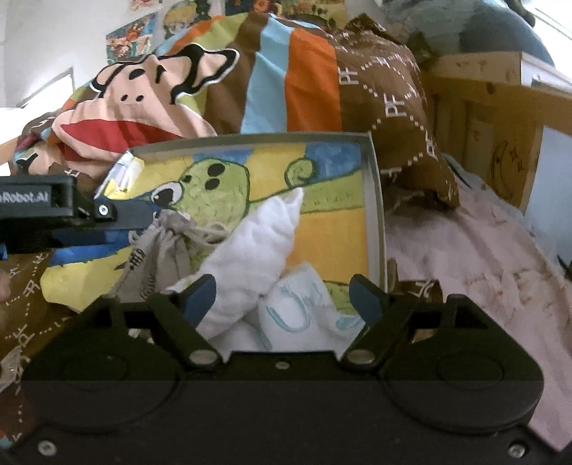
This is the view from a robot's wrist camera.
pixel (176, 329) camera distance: 6.8 centimetres.
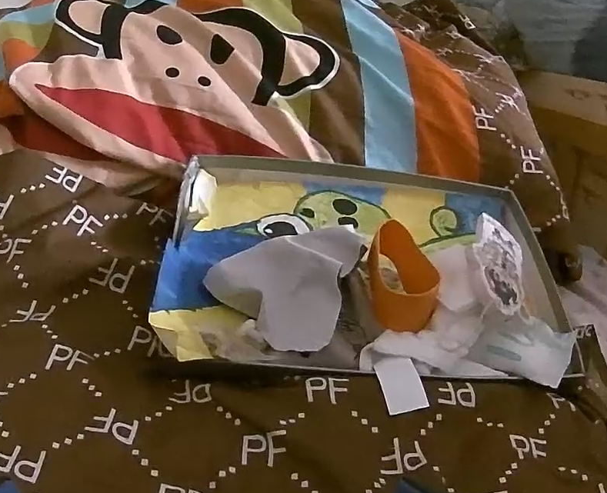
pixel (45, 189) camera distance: 50.7 centimetres.
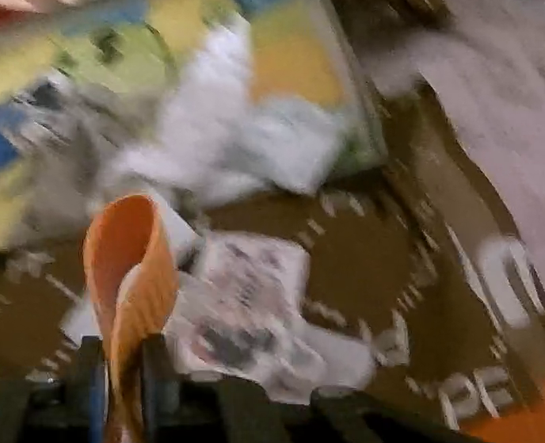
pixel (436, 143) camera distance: 33.5 centimetres.
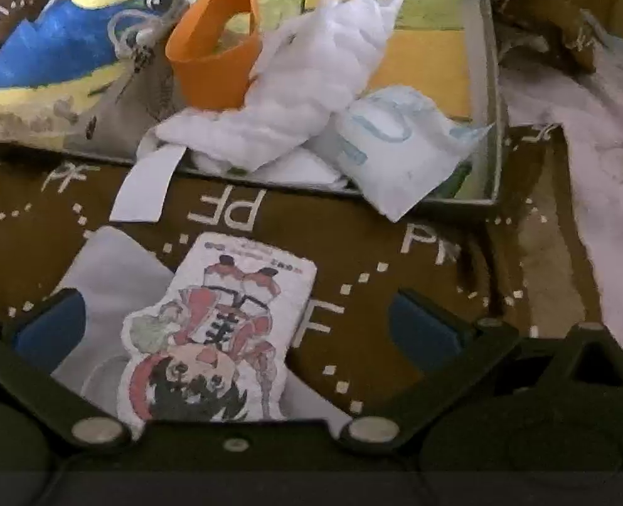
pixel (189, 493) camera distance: 4.9 centimetres.
